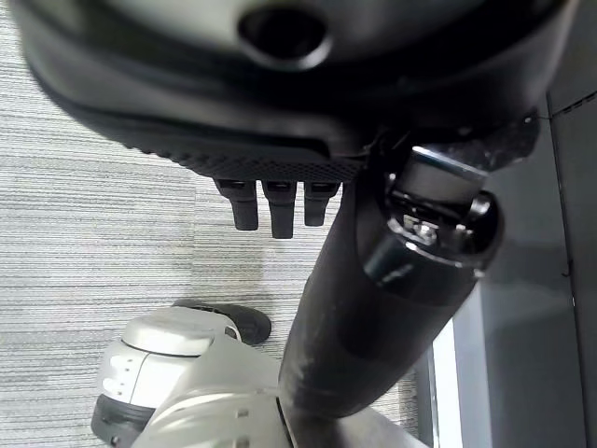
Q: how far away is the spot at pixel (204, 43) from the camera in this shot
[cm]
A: 4.5 centimeters.
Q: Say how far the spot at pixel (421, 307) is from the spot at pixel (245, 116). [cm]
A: 5.8 centimeters.
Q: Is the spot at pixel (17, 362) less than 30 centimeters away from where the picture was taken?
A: Nope.
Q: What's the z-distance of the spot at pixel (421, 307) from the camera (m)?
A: 0.069 meters.
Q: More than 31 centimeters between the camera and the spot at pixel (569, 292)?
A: Yep.
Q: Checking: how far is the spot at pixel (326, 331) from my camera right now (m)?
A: 0.086 meters.
